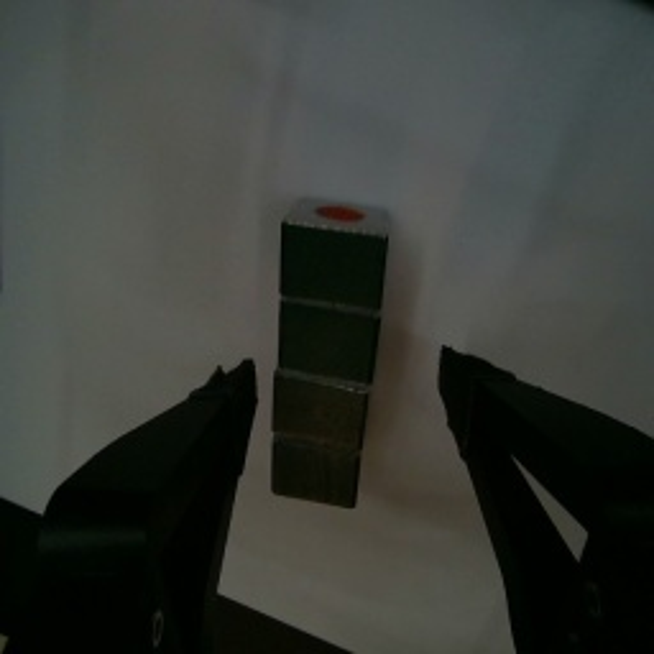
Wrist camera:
Work out how far the surface at (x=364, y=47) is from the camera's viewpoint. Measure in millimeters. approx. 173 millimeters
Camera-to-surface at (x=167, y=627) range in millimeters? approx. 77 millimeters
Depth to the surface at (x=509, y=583), please. Measure in millimeters. approx. 105 millimeters
ok so the surface at (x=619, y=106) and the surface at (x=126, y=72), which one is further away from the camera in this shot the surface at (x=126, y=72)
What is the distance between the surface at (x=509, y=583) and the surface at (x=364, y=47), measured point to point in millimeters? approx. 161 millimeters
Compute the depth of the surface at (x=259, y=402) in camera coordinates. Measure in millimeters. approx. 225 millimeters
